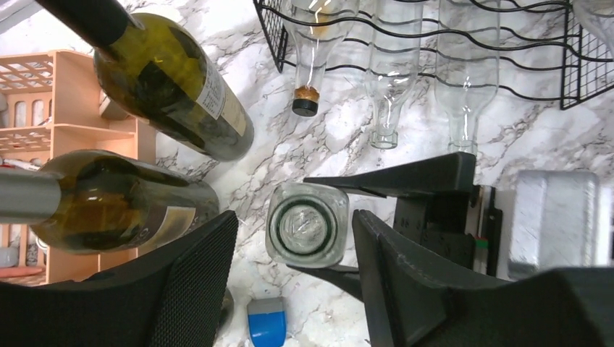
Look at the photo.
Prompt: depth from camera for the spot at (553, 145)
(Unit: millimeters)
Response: 389 mm

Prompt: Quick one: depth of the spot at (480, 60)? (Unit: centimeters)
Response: 39.9 cm

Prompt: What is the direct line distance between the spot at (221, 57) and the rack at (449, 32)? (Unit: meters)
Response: 0.302 m

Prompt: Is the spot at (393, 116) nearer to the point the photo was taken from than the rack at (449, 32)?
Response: Yes

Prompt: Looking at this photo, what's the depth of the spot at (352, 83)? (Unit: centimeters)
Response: 40.8 cm

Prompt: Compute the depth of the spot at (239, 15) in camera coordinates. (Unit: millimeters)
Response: 425 mm

